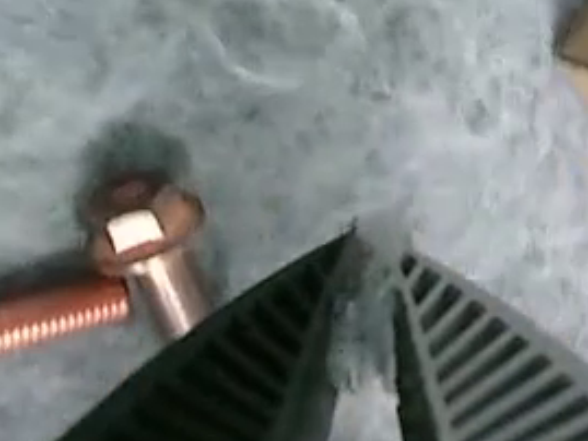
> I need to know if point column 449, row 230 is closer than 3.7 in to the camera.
No.
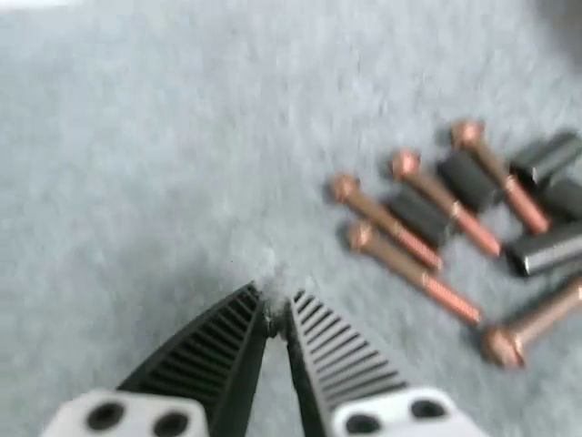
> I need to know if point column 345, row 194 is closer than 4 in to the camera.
No.
